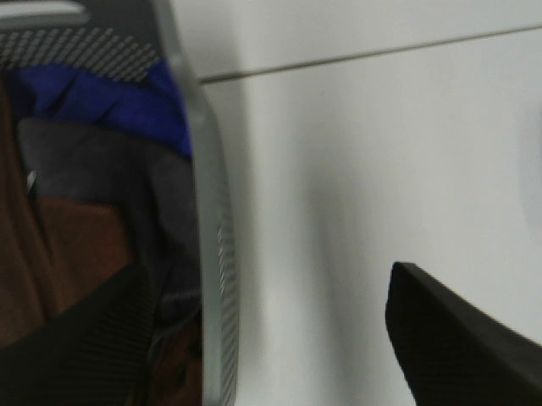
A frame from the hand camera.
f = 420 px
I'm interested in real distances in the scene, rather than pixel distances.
d(the point at (276, 330), the point at (378, 307))	4.0 in
the point at (219, 57) distance from lens	18.2 in
more distant: the point at (35, 266) or the point at (146, 49)	the point at (146, 49)
direct distance the point at (98, 313)–the point at (146, 49)	12.9 in
the point at (380, 233) distance to camera	16.4 in
the point at (276, 330) depth	16.2 in
measured depth of the point at (98, 313)	3.5 in
